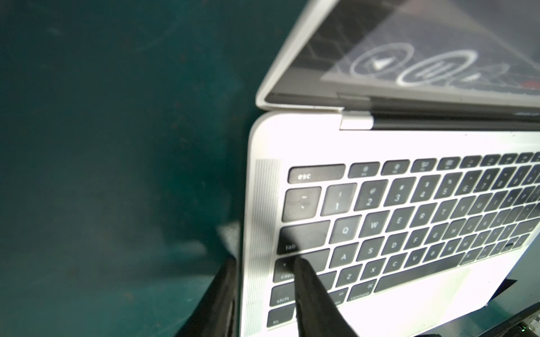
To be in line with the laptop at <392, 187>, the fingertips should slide 2.5 inches right.
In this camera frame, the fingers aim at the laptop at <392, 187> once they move up.
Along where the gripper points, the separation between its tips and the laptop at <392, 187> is 0.7 inches.
